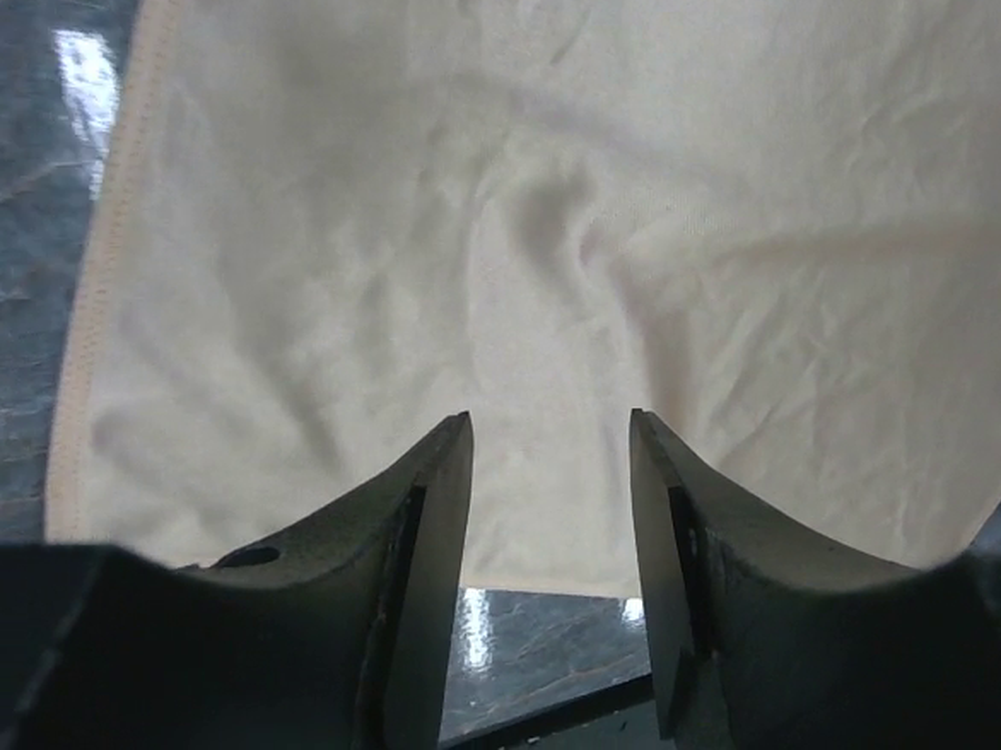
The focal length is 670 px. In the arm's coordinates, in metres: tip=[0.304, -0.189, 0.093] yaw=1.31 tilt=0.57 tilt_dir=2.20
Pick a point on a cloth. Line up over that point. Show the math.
Cloth: at (754, 187)
Going straight down, the gripper lands at: (456, 299)
Gap right in the picture ≈ 0.114 m
Gap up in the picture ≈ 0.027 m
Picture right, in the arm's axes = (cos(yaw), sin(yaw)) = (cos(1.31), sin(1.31)) = (0.258, 0.966)
Picture up, in the arm's axes = (-sin(yaw), cos(yaw)) = (-0.966, 0.258)
Move = gap right × picture right + gap up × picture up = 0.114 × (0.258, 0.966) + 0.027 × (-0.966, 0.258) = (0.003, 0.117) m
Target = tip + move = (0.304, -0.189) + (0.003, 0.117) = (0.307, -0.072) m
Length of the move = √(0.003² + 0.117²) = 0.117 m
Lined up already (within 0.02 m)? 0.117 ≥ 0.02, so no
